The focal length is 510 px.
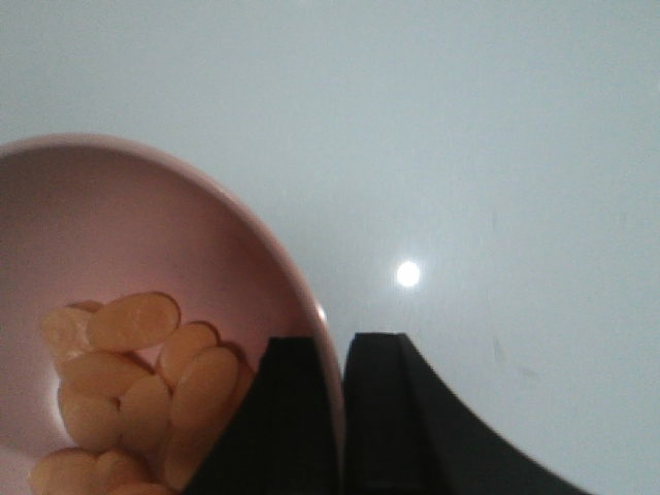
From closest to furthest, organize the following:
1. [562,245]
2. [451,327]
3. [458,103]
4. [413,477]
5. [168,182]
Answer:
1. [413,477]
2. [168,182]
3. [451,327]
4. [562,245]
5. [458,103]

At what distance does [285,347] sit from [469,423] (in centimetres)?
4.1

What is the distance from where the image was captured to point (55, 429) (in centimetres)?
15.5

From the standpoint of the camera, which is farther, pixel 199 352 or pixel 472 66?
pixel 472 66

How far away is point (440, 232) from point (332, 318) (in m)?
0.099

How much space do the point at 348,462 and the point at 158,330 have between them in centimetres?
9.4

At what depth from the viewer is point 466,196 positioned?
37.2 centimetres

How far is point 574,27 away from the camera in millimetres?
455

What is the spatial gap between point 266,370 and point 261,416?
0.047ft

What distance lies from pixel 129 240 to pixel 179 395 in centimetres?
4.7

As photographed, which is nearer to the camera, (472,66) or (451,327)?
(451,327)

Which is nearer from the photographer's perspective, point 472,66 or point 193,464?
point 193,464

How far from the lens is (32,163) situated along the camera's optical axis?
0.123 meters

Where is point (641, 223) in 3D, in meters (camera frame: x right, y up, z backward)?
(0.215, 0.008, -0.349)

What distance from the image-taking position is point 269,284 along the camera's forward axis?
5.71 inches

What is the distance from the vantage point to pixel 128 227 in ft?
0.467

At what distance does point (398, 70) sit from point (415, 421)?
40.6 centimetres

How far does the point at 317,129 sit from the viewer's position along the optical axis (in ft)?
1.376

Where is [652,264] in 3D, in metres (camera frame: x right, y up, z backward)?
(0.211, -0.019, -0.333)

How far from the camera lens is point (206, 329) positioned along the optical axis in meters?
0.155

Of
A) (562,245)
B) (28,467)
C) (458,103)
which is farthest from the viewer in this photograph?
(458,103)

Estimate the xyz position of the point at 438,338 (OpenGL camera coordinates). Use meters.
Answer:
(0.070, -0.064, -0.318)

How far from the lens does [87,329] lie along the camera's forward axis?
0.153 m
